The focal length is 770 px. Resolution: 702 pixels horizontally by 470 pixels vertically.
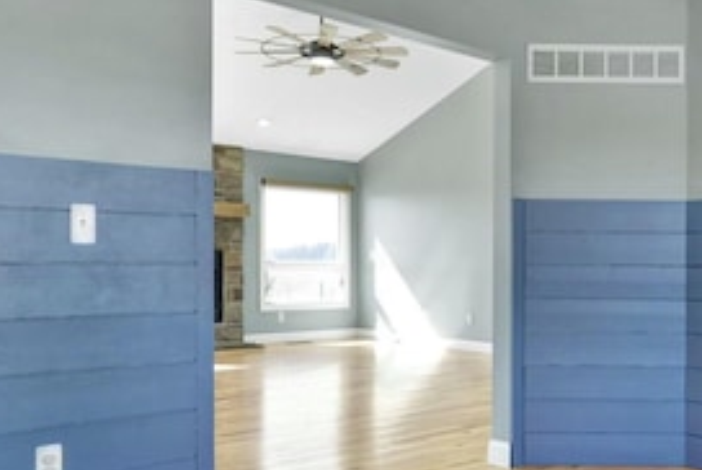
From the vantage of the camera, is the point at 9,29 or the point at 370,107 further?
the point at 370,107

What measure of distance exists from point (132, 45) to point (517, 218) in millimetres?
2074

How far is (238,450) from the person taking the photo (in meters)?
4.74

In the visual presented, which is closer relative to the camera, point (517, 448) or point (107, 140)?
point (107, 140)

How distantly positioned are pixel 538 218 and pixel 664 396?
3.90 ft

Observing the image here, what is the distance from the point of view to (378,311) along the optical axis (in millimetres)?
11760

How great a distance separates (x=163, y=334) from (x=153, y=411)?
0.28 m

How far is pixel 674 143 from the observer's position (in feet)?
12.9

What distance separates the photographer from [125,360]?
2.98m

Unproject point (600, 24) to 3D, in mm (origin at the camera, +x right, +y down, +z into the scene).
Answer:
(1369, -1157, 4085)

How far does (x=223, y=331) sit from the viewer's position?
35.5 ft

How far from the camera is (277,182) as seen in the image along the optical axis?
37.5ft

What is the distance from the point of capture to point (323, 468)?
4.24m

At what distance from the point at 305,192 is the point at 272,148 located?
0.87m

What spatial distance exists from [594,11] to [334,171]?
8079 millimetres

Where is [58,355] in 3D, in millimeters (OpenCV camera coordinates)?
(-935, 406, 2860)

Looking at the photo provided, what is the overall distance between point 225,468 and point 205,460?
1.23 metres

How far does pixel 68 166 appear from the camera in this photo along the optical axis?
114 inches

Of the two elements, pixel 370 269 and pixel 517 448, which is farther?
pixel 370 269

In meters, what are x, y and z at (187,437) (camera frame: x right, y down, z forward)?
(-0.58, 0.77, 3.11)

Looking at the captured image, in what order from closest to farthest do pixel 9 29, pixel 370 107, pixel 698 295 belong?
1. pixel 9 29
2. pixel 698 295
3. pixel 370 107

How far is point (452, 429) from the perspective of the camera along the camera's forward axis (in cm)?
508

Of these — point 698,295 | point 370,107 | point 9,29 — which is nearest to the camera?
point 9,29
